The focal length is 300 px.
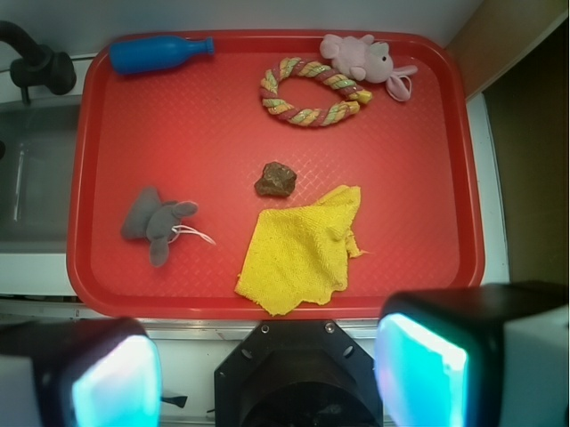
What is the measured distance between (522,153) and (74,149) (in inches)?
18.06

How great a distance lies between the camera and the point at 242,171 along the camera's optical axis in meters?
0.296

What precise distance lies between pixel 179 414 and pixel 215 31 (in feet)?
1.276

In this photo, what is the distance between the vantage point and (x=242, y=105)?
0.305 meters

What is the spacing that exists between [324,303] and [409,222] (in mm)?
118

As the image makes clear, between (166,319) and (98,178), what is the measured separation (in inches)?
6.27

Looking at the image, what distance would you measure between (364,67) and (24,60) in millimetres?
352

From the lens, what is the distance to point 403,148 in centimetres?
30.0

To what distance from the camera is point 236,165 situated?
0.297 m

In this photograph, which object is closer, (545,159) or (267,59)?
(545,159)

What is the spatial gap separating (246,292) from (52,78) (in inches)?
11.71

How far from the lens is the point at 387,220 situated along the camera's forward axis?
0.291 metres

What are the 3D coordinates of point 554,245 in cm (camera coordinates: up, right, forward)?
(-2.6, 25.8, 24.1)

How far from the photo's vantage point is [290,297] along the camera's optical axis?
0.269 meters

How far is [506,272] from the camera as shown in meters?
0.291

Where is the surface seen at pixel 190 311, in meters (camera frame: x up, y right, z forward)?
(-0.086, -0.074, 0.266)

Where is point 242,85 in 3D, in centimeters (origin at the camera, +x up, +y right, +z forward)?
(14.0, -3.0, 30.7)

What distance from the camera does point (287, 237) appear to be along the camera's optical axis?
0.278 meters

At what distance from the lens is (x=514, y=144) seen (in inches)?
10.96

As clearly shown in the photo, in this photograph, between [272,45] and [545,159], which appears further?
[272,45]
